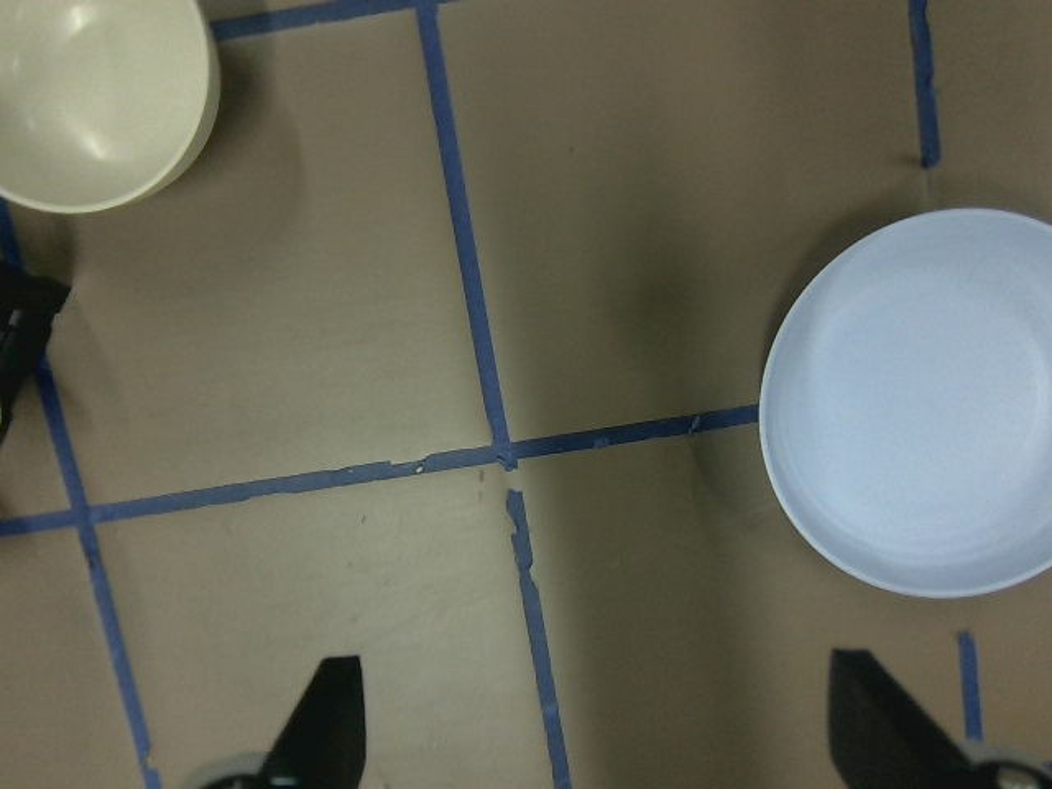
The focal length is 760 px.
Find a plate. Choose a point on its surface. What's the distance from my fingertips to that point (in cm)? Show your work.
Where the fingertips would meet: pixel (589, 671), depth ~ 16.0 cm
Plate: pixel (908, 395), depth ~ 40.9 cm
Forward = object depth - fingertip depth = 40.9 - 16.0 = 24.9 cm
Right of the fingertips ~ 19.0 cm
Down from the fingertips ~ -5.9 cm
Distance = sqrt(forward**2 + right**2 + down**2) = sqrt(24.9**2 + 19.0**2 + (-5.9)**2) = 31.9 cm
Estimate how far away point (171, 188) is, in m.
0.40
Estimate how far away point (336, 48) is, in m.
0.39
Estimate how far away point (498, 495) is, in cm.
42.2
